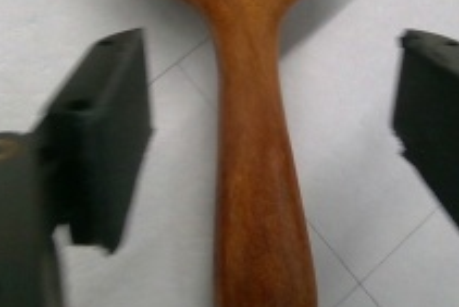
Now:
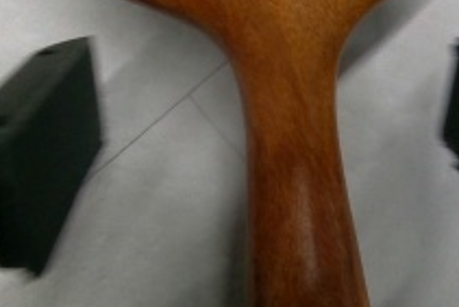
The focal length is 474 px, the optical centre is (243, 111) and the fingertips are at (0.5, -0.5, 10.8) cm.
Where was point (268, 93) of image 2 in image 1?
[233, 45]
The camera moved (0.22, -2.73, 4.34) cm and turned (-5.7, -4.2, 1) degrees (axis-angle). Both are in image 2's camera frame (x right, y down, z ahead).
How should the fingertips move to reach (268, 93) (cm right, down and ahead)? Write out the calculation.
In image 1: (233, 45)
Lens distortion: small
With the camera's turn undone = (233, 45) rotated by (5.7, 4.2, -1) degrees = (266, -4)
Shift in y = -4 - 93 = -97 px
Pixels from centre = -4 - 111 = -115 px
Depth = (focal length · move down - pixels from centre · move ahead) / shift = (474 · (-2.73) - (-115) · 4.34) / (-97) = (-1294.02 - (-499.1)) / (-97) = -794.92 / (-97) = 8.2 cm
Right of the camera = (x - centre x) · depth / focal length = (268 - 243) · 8.2 / 474 = 0.4 cm
Down from the camera = (y - centre y) · depth / focal length = (93 - 111) · 8.2 / 474 = -0.3 cm
Offset = (right, down, depth) - fingertips = (0.4, -0.3, 8.2) - (0.5, -0.5, 10.8) = (-0.1, 0.2, -2.6) cm
Would closing now pinch that exact spot? maybe
